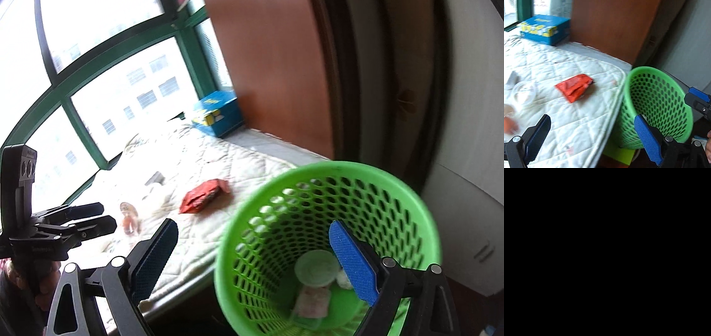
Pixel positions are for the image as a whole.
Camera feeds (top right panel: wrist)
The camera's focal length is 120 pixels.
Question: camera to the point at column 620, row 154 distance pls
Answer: around 39.6 cm

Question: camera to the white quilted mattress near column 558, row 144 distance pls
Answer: around 20.6 cm

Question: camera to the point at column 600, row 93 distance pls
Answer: around 32.2 cm

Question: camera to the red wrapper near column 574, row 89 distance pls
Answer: around 27.8 cm

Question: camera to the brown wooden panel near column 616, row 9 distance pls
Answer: around 32.9 cm

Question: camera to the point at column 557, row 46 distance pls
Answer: around 43.2 cm

